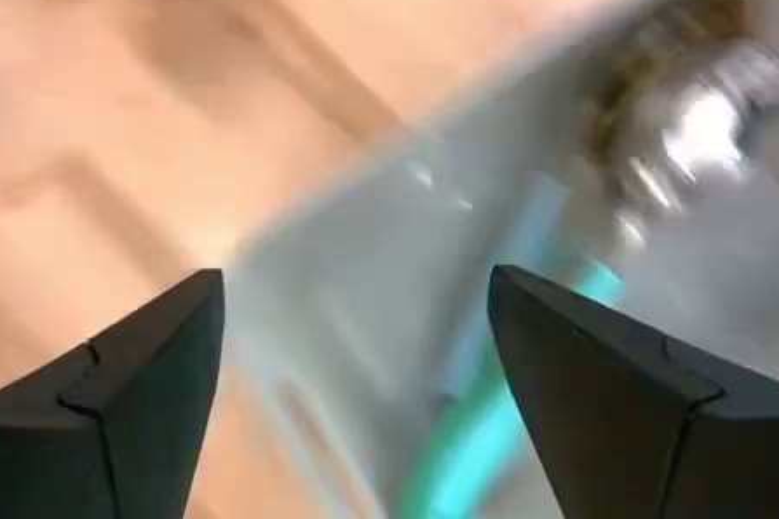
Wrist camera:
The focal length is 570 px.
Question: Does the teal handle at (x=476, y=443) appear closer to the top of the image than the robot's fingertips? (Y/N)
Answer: N

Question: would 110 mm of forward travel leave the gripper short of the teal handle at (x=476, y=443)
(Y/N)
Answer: N

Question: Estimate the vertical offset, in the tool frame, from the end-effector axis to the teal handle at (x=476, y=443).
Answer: 90 mm down

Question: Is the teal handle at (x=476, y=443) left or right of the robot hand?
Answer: right

